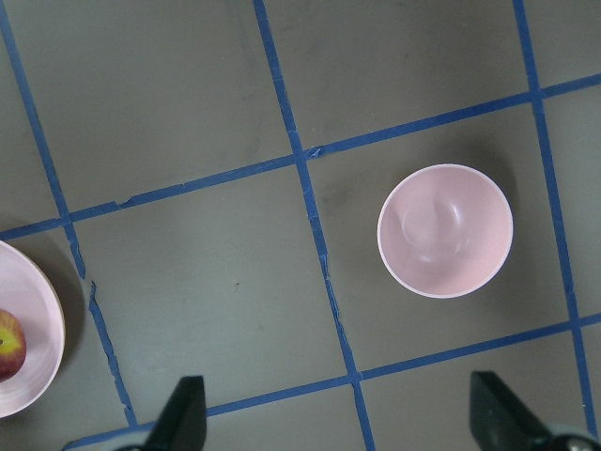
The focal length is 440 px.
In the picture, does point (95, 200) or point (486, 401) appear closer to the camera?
point (486, 401)

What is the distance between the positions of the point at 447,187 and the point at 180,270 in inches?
10.80

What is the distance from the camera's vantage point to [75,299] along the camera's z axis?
446mm

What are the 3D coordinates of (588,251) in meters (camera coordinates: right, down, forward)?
(0.290, 0.025, 0.439)

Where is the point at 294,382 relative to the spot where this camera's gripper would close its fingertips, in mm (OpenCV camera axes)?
(-20, 107, 300)

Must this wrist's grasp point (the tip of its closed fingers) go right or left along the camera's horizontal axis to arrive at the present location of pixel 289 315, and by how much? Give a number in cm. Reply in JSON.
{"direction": "left", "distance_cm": 2.5}

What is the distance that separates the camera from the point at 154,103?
41.9cm

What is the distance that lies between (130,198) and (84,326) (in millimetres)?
143

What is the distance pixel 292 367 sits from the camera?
1.502 feet

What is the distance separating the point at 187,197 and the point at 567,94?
1.251 feet

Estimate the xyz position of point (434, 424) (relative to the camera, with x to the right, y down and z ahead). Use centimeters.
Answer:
(14.2, 21.2, 46.7)

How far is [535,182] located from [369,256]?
178 millimetres

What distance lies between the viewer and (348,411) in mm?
465

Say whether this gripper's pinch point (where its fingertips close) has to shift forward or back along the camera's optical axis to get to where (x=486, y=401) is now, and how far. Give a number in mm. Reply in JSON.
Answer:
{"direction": "back", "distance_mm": 27}

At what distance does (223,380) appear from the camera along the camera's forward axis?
1.508ft

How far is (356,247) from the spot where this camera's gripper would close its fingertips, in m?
0.285

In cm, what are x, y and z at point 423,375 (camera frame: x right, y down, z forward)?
(12.8, 15.6, 45.9)

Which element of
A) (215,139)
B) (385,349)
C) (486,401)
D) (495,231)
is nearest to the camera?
(486,401)

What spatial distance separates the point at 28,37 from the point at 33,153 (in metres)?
0.109

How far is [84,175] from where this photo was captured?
429mm

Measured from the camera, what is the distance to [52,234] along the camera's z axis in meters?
0.437

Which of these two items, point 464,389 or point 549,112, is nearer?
point 549,112

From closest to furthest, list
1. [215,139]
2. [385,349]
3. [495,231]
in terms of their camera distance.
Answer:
1. [495,231]
2. [215,139]
3. [385,349]

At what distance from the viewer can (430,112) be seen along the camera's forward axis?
1.376 feet

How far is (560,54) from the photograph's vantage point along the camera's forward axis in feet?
1.348

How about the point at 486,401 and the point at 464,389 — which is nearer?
the point at 486,401

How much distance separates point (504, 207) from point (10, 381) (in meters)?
0.512
